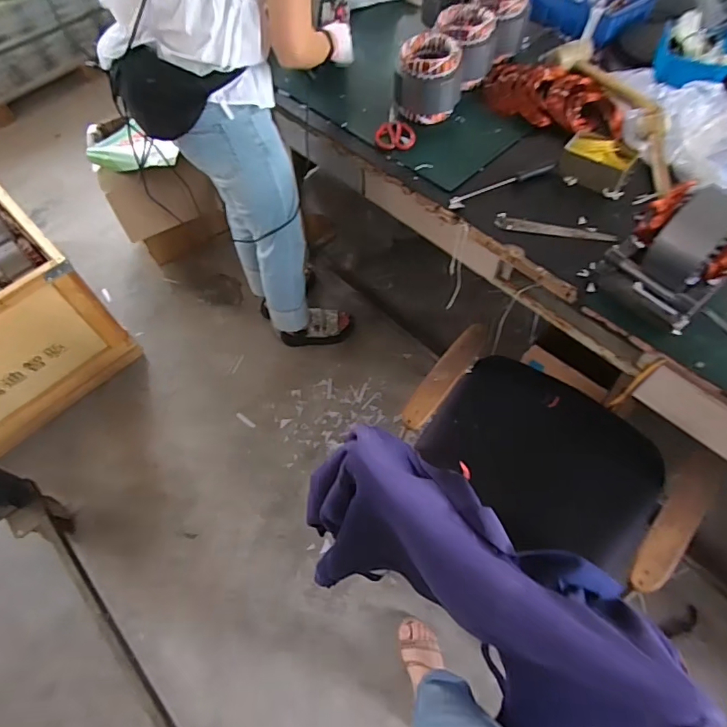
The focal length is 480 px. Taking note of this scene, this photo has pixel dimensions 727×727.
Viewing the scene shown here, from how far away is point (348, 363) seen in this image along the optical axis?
1755mm

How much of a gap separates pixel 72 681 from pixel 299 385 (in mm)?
1058

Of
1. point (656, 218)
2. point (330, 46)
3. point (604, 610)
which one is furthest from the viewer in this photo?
point (330, 46)

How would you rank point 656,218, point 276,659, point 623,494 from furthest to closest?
point 276,659 → point 623,494 → point 656,218

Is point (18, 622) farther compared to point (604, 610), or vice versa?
point (18, 622)

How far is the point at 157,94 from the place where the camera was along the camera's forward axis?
922 mm

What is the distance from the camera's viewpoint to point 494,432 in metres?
1.37

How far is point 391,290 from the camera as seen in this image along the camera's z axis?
203.2 cm

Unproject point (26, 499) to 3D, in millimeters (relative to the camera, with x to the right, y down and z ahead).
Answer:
(-929, 376, 1328)

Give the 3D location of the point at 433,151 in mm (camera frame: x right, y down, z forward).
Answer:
(165, -499, 1132)

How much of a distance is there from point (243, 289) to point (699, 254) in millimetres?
1591

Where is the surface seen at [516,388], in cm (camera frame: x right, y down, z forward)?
(42.7, 7.0, 134.8)

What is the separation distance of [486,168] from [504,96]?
27.4cm

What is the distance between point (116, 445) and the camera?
67.68 inches

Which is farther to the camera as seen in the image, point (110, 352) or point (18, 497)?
point (110, 352)

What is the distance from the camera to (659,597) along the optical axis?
1.40 m

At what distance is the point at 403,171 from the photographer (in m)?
1.08

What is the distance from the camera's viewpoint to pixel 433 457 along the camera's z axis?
1.12 metres

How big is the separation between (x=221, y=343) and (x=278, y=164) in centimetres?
88.1

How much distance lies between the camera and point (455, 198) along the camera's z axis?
1.03m

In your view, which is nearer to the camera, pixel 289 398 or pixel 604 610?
pixel 604 610

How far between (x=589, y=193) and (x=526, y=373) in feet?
1.60

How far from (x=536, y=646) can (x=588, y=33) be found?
1.50 meters
